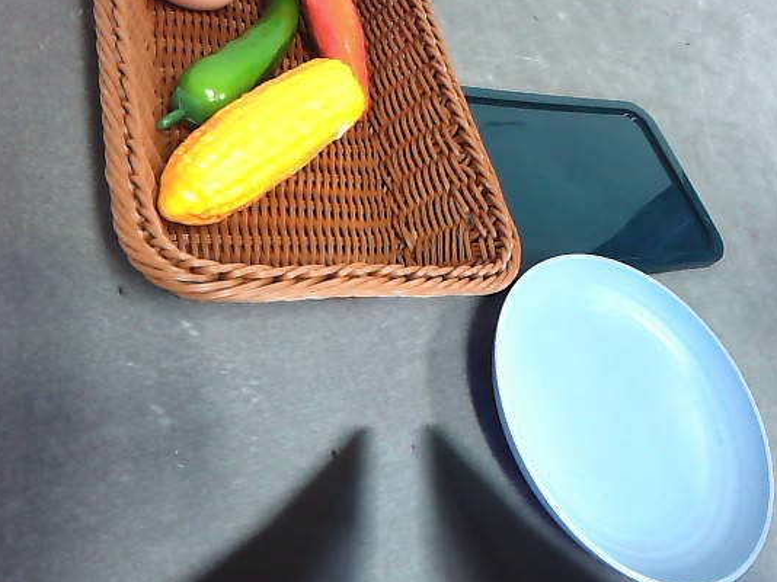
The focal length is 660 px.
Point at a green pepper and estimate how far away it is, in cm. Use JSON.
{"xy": [227, 73], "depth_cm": 34.8}
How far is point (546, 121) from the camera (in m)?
0.533
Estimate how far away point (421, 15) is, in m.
0.417
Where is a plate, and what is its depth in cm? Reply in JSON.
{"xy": [635, 429], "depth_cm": 40.9}
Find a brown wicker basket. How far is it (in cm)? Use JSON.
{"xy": [397, 211], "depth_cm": 39.4}
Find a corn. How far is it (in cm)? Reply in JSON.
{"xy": [256, 141], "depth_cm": 31.7}
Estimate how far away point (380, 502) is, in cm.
31.4
